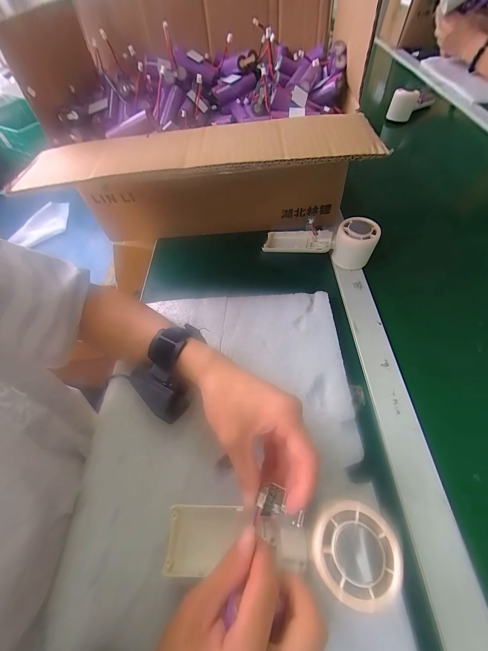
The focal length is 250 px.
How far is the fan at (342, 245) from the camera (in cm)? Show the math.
Edges: (268, 233), (371, 255)
Real span ≈ 16.5 cm
Span in pixels = √((371 - 268)² + (255 - 233)²) = 105 px
Distance from the camera = focal length × real span / span in pixels = 250 × 16.5 / 105 = 39.3 cm
